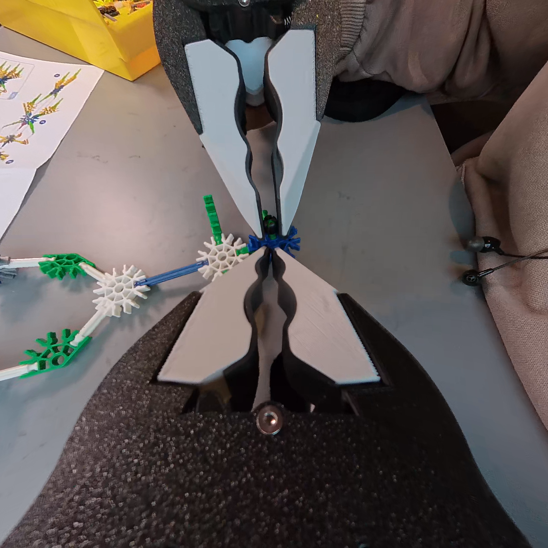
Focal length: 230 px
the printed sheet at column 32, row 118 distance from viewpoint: 252 millimetres
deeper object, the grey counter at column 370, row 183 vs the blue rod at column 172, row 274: the grey counter
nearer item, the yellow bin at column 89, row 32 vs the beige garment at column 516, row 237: the beige garment
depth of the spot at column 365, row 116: 247 millimetres
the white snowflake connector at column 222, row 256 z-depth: 165 millimetres
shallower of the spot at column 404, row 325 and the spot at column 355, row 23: the spot at column 404, row 325
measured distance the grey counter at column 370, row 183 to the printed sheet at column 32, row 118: 367 millimetres
